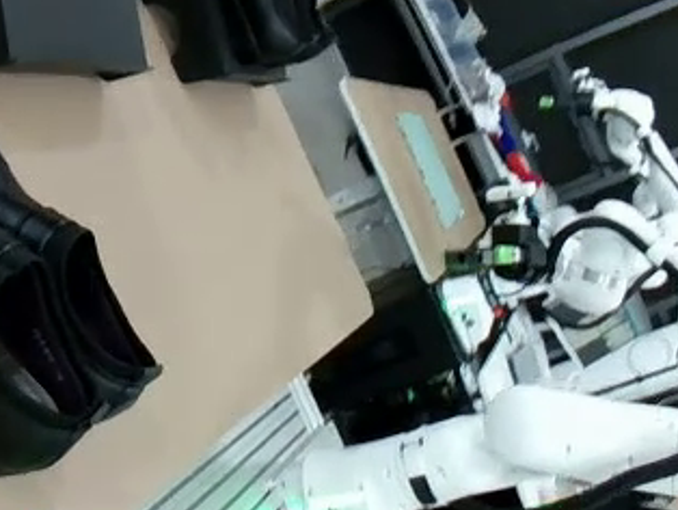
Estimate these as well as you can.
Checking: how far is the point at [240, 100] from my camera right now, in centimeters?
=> 109.0 cm
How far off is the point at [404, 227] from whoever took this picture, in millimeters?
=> 2018 mm
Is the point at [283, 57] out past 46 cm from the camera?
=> yes
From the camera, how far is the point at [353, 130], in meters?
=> 2.391 m
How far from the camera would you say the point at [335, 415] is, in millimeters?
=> 2274 mm
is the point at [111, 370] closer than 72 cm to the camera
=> yes
